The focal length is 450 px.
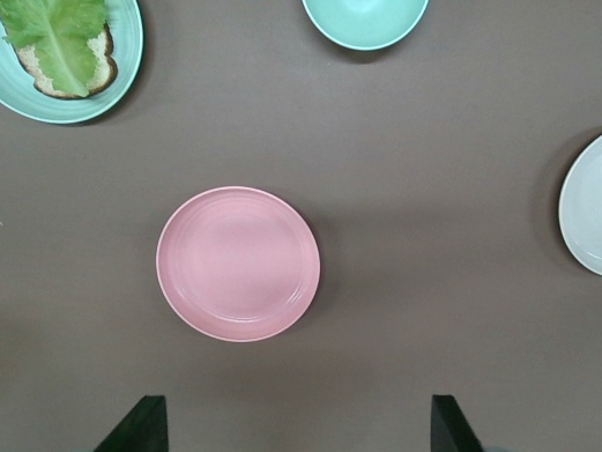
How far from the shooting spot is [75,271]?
0.580 metres

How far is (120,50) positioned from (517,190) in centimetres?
49.2

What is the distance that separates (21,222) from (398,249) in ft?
1.531

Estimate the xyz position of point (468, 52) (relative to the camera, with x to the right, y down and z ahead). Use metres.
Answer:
(0.193, -0.200, 0.507)

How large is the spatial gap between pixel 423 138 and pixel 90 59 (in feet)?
1.255

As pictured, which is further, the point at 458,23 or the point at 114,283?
the point at 114,283

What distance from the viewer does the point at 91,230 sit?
1.862 ft

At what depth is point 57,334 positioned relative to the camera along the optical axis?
599 millimetres

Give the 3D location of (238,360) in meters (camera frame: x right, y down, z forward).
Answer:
(-0.083, 0.179, 0.600)

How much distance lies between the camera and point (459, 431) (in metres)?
0.119

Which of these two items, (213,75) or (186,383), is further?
(186,383)

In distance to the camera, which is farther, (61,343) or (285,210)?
(61,343)

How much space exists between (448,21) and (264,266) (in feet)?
1.185

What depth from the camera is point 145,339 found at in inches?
23.54

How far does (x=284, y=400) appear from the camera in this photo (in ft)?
2.003

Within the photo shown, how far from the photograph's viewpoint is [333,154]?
1.767 feet

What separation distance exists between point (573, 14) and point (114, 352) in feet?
2.295

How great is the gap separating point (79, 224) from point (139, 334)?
0.522ft

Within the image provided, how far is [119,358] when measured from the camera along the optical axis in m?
0.604

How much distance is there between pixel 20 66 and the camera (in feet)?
1.693

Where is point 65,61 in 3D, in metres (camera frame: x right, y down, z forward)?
(-0.245, -0.171, 0.483)
